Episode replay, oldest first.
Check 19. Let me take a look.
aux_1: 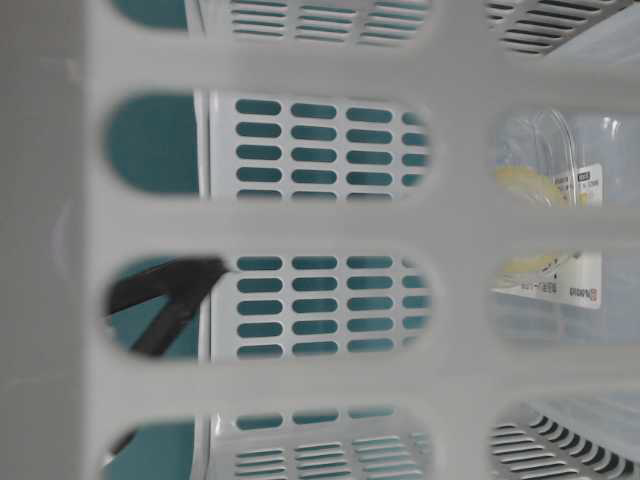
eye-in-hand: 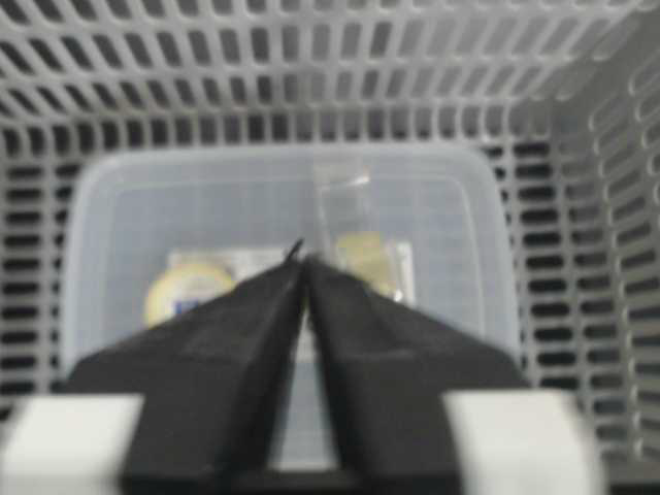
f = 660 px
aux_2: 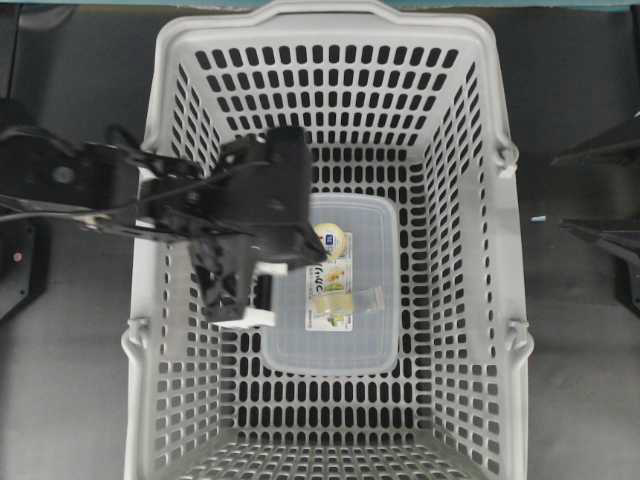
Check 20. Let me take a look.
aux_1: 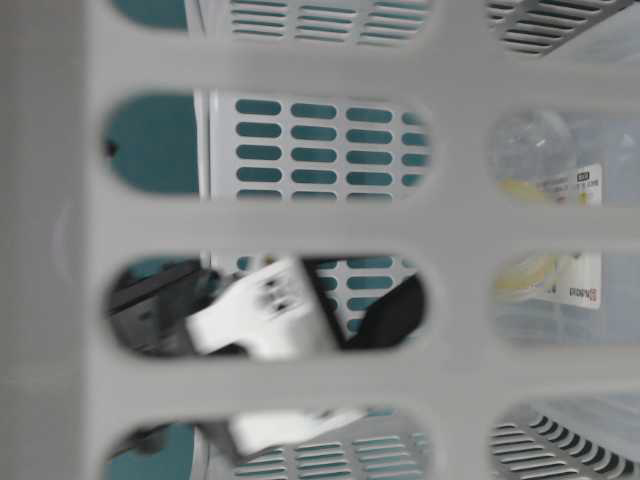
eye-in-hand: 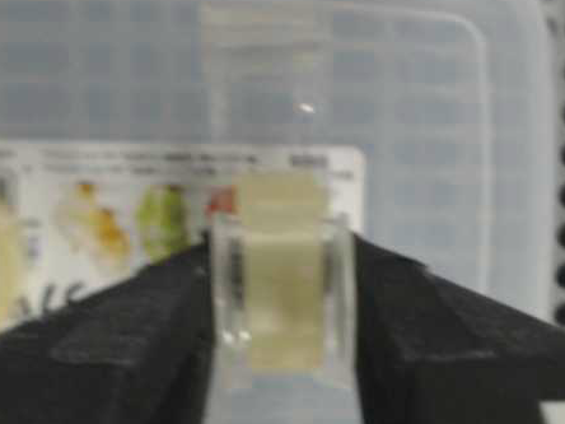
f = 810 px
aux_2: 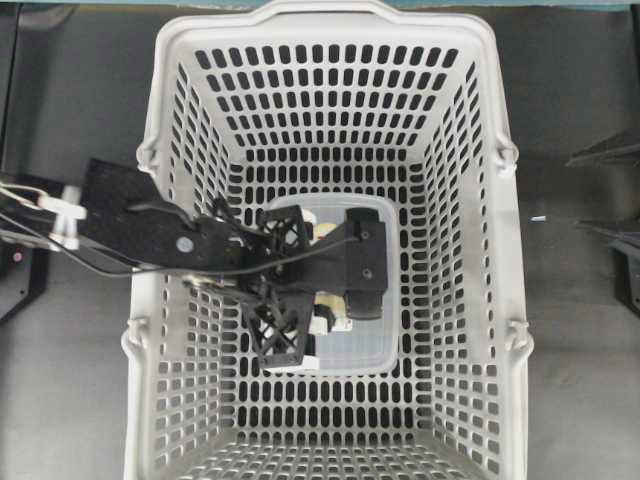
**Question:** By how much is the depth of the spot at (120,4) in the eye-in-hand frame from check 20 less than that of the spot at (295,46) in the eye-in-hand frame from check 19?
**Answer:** 161 millimetres

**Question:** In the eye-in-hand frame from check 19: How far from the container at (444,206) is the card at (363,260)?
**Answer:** 63 millimetres

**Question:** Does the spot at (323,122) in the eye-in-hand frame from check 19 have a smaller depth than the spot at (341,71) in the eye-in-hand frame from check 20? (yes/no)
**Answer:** no

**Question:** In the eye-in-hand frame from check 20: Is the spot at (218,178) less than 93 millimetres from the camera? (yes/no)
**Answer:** no

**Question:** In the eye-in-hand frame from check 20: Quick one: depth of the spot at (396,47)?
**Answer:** 195 millimetres

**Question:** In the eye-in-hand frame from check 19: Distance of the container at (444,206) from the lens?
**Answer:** 318 millimetres

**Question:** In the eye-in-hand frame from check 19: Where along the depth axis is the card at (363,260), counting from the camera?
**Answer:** 279 millimetres

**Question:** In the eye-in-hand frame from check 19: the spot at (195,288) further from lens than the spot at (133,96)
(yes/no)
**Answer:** no

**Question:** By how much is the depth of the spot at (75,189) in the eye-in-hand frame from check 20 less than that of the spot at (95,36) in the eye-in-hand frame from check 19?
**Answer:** 139 millimetres

